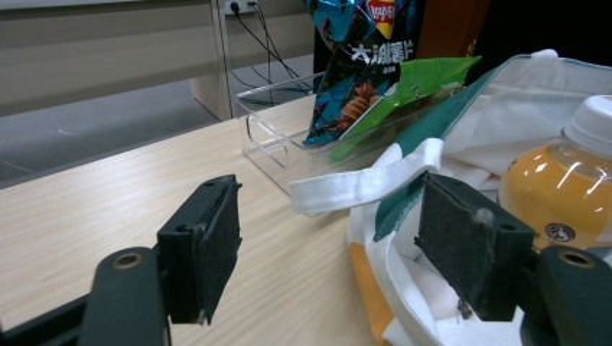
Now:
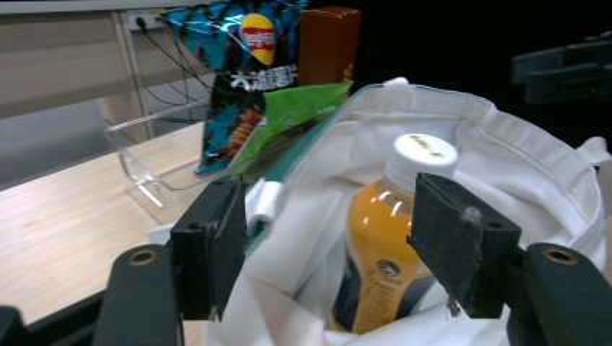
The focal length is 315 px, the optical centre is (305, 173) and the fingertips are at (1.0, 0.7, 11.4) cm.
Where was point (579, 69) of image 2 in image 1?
out of view
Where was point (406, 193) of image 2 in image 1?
[595, 154]
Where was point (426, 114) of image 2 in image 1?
[566, 92]
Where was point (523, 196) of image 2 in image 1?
out of view
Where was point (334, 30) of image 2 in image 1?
[466, 2]
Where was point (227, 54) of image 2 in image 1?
[351, 26]
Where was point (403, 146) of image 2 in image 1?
[597, 107]
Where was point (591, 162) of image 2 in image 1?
out of view
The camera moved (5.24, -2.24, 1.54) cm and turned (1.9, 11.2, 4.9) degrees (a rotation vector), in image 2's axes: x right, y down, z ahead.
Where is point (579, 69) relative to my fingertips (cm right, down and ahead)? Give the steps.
Same point in image 1: out of view, so can't triangulate
Depth by eye ≈ 22.2 cm
Right of the camera ≈ 19.5 cm
Down from the camera ≈ -7.4 cm
From the fingertips = (right, down, depth) - fingertips = (19.5, -7.4, 22.2) - (1.0, 0.7, 11.4) = (18.5, -8.1, 10.8) cm
Is that point where the fingertips would close? no
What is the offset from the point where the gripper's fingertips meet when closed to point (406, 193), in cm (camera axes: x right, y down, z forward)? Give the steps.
Same point in image 1: (595, 154)
Lens distortion: small
With the camera's turn undone = (595, 154) rotated by (-1.9, -11.2, -4.9) degrees = (495, 148)
Parallax in x = 495 - 406 = 89 px
Pixels from centre = 495 - 305 = 190 px
Depth = (focal length * move right - pixels from centre * move ahead) / parallax = (315 * 5.24 - 190 * 1.54) / 89 = (1650.6 - 292.6) / 89 = 1358 / 89 = 15.3 cm
Right of the camera = (x - centre x) * depth / focal length = (406 - 305) * 15.3 / 315 = 4.9 cm
Down from the camera = (y - centre y) * depth / focal length = (193 - 173) * 15.3 / 315 = 1.0 cm
From the fingertips = (right, down, depth) - fingertips = (4.9, 1.0, 15.3) - (1.0, 0.7, 11.4) = (3.9, 0.3, 3.9) cm
Is that point where the fingertips would close? no
